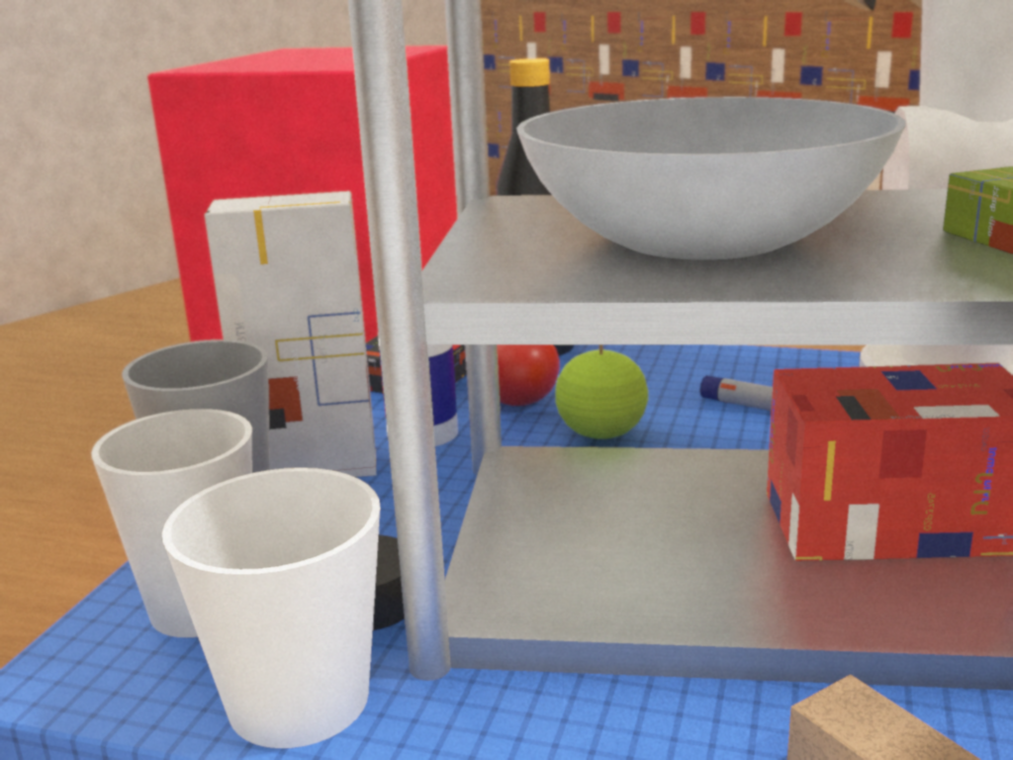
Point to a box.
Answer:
[892, 461]

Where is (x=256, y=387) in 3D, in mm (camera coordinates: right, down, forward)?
(-134, 4, 563)

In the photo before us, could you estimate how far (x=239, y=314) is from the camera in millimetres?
623

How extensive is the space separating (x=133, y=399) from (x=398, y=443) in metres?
0.193

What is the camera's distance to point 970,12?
65.3 centimetres

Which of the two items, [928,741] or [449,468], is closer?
[928,741]

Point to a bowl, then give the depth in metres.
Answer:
(709, 186), 0.409 metres

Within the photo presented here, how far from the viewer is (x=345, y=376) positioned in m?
0.645

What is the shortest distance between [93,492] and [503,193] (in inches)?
71.26

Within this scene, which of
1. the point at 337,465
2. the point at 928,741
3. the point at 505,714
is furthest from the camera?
the point at 337,465

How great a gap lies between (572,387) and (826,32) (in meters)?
3.379

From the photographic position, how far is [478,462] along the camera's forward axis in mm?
662

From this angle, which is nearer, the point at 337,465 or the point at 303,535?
the point at 303,535

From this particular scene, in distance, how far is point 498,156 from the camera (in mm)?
4885

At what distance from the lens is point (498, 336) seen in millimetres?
422

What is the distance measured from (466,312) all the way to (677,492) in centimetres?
23.1

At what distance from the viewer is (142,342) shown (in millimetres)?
3261

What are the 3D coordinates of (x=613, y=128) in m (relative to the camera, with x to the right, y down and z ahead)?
(0.056, -0.131, 0.548)

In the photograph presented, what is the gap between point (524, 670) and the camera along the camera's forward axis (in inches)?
18.98
